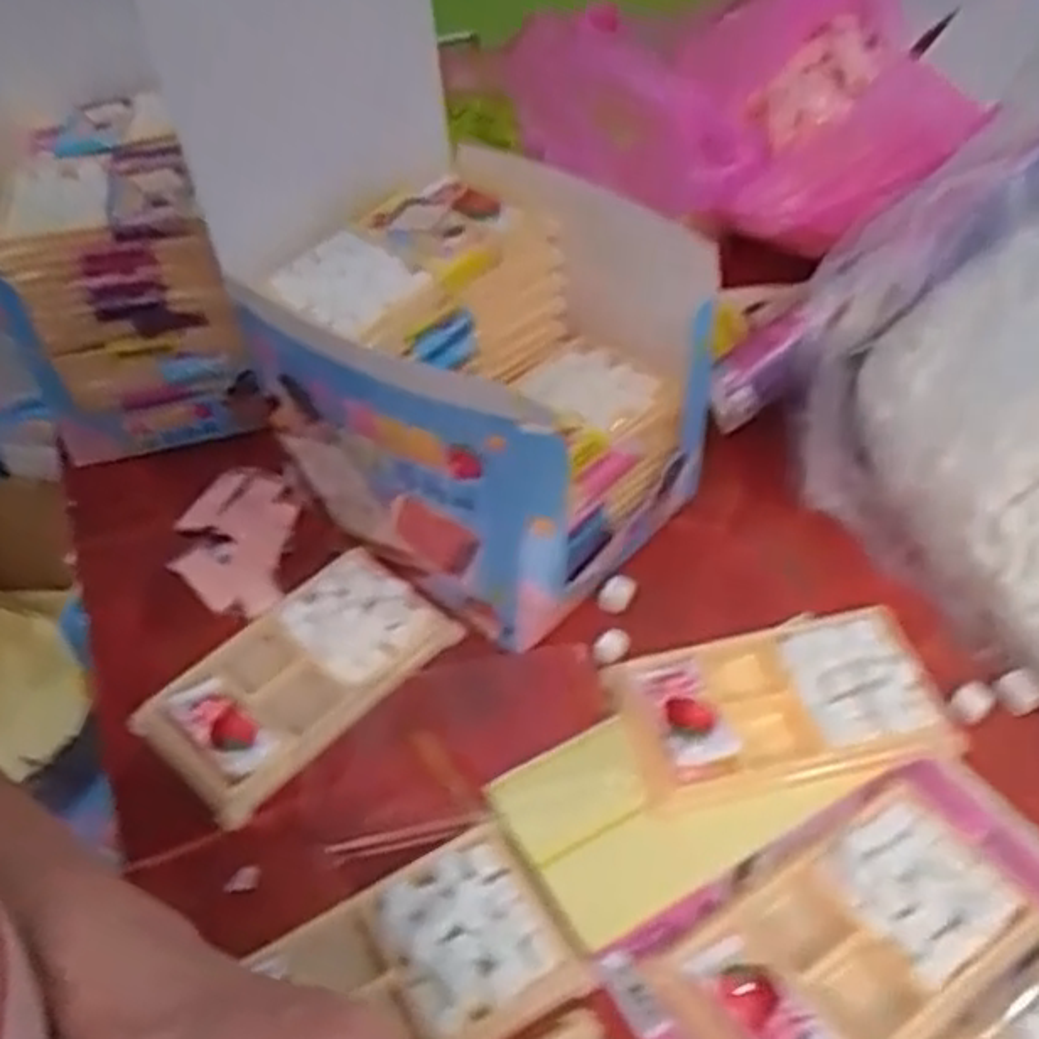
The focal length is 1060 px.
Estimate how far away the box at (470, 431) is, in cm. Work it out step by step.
Edges: (229, 285), (551, 630)
Actual size ≈ 23.2 cm
Size in pixels = √((551 − 229)² + (630 − 285)²) = 472 px
Distance = focal length × actual size ÷ size in pixels = 1060 × 23.2 ÷ 472 = 52.1 cm
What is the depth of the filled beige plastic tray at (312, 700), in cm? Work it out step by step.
Edges: (180, 775), (405, 581)
Actual size ≈ 13.9 cm
Size in pixels = √((405 − 180)² + (775 − 581)²) = 297 px
Distance = focal length × actual size ÷ size in pixels = 1060 × 13.9 ÷ 297 = 49.6 cm
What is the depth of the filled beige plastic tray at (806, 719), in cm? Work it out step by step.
Edges: (634, 744), (928, 673)
Actual size ≈ 13.3 cm
Size in pixels = √((928 − 634)² + (744 − 673)²) = 302 px
Distance = focal length × actual size ÷ size in pixels = 1060 × 13.3 ÷ 302 = 46.7 cm
